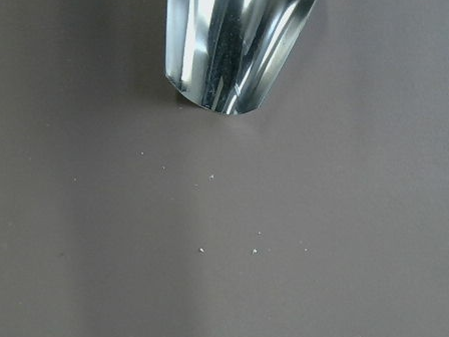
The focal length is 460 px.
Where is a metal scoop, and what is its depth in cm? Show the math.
Location: (239, 11)
Edges: (166, 36), (297, 36)
Apparent size = 297 - 166 = 131 px
Real size ≈ 8.5 cm
Depth = focal length · real size / apparent size = 460 · 8.5 / 131 = 29.8 cm
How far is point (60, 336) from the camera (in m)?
0.358
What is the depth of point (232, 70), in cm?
31.1
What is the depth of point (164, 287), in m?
0.350
